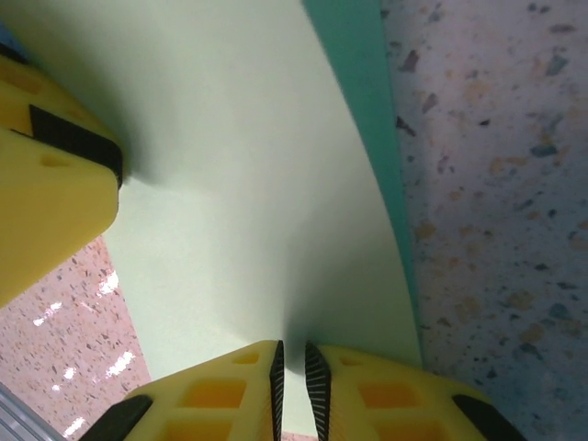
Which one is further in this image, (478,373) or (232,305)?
(232,305)

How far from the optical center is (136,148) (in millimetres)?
93

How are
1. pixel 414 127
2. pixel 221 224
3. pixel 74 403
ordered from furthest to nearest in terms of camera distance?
pixel 74 403 > pixel 221 224 > pixel 414 127

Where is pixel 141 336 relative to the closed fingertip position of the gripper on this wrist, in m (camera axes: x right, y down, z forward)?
(-0.056, 0.005, 0.034)

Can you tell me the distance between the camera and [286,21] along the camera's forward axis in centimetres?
6.3

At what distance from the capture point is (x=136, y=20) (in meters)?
0.08

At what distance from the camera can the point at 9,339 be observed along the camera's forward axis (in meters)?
0.20

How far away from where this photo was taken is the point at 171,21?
0.07 metres

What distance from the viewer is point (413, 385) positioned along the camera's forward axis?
66mm

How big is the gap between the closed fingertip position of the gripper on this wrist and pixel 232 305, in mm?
23

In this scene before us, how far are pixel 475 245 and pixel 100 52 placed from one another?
94 mm

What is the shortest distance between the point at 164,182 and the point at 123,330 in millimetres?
71

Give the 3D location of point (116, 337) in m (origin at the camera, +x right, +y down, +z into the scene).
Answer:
(-0.069, 0.044, 0.137)

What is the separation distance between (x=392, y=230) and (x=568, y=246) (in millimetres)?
28

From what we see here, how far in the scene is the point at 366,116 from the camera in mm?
63

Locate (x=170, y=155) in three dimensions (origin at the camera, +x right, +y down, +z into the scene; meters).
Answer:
(-0.031, -0.017, 0.088)

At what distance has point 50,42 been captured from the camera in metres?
0.09

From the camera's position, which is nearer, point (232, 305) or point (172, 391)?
point (172, 391)

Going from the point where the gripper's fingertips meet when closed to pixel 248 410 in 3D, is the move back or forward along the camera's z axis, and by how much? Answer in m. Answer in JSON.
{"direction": "back", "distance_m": 0.035}

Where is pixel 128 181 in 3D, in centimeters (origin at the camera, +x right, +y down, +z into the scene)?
(-4.6, -1.2, 9.9)

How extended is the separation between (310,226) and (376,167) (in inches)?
0.75

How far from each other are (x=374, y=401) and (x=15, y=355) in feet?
0.72

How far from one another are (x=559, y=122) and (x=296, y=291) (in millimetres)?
59

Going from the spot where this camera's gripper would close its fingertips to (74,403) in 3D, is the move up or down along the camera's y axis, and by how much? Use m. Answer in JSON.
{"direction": "down", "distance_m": 0.058}

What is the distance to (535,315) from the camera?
6.2 cm

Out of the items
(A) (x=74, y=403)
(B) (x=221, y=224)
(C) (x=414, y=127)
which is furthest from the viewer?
(A) (x=74, y=403)
